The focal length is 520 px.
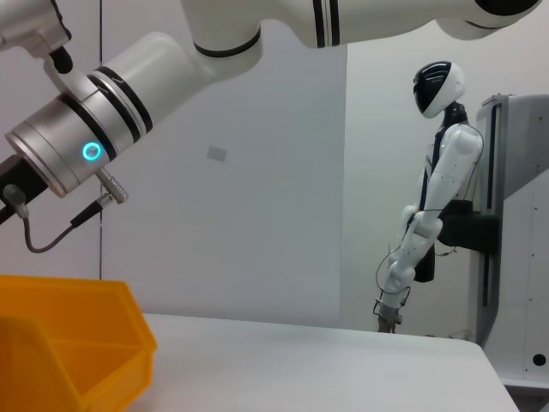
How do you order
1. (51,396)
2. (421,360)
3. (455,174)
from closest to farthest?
(51,396)
(421,360)
(455,174)

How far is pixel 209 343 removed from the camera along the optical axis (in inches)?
27.62

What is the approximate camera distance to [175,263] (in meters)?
0.856

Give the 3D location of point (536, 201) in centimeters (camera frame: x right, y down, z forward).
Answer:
(91.6, -2.4, 180.8)

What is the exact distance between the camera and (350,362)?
0.638 metres

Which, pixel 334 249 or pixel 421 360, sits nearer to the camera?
pixel 421 360

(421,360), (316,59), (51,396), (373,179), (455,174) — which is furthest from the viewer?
(373,179)

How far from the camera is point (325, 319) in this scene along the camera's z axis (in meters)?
0.814

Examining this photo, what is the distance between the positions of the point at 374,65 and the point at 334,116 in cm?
169.5

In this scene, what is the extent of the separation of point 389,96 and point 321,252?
1.725 meters

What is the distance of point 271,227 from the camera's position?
825mm

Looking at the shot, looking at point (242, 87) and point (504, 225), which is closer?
point (242, 87)

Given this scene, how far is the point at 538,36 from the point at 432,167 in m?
0.858

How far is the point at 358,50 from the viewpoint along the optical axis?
2.390m

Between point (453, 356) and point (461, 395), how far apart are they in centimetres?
11.9

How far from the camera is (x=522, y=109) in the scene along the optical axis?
180.9 cm

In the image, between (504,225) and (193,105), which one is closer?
(193,105)

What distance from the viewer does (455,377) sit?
59.9cm

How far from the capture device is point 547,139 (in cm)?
179.4

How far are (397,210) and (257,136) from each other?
1.686 m

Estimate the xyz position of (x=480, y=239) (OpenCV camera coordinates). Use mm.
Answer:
(754, 110, 1874)

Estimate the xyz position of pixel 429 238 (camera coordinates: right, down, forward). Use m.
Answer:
(0.554, 0.104, 1.813)

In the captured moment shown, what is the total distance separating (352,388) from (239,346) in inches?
7.13
